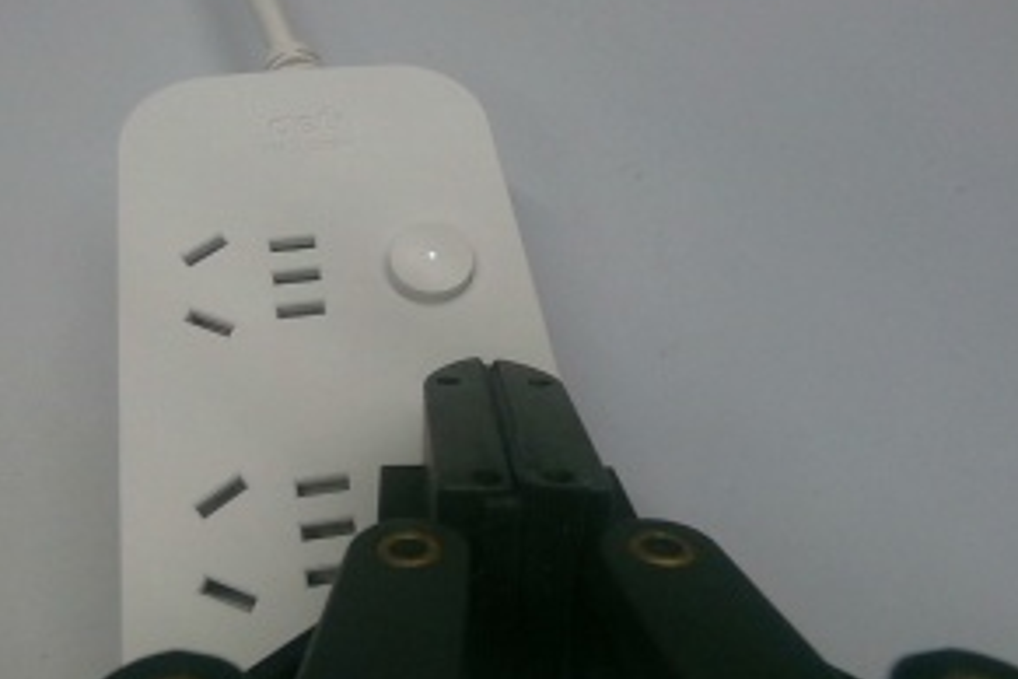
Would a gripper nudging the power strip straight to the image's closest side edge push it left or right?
left

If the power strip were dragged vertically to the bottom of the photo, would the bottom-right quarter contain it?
no

